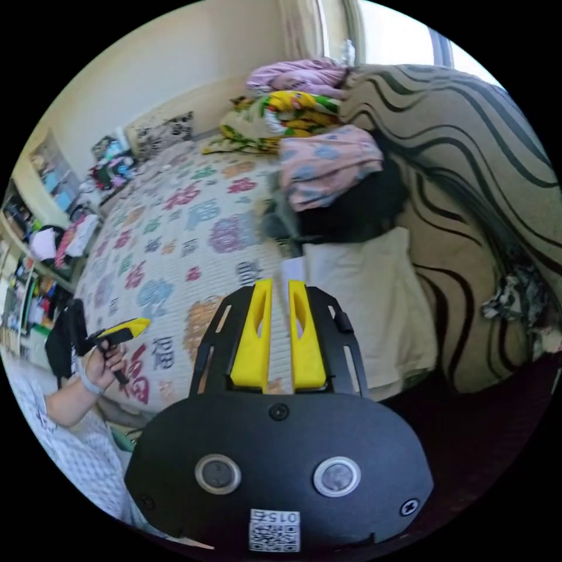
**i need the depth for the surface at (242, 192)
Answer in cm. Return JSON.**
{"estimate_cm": 60}

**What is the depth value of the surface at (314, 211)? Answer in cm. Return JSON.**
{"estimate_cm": 35}

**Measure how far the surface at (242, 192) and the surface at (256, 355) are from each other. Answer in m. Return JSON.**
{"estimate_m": 0.69}

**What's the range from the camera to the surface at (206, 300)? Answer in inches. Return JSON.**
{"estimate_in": 16}

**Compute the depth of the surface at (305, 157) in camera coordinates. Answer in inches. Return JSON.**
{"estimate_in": 12}

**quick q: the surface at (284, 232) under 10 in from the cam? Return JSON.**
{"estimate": false}

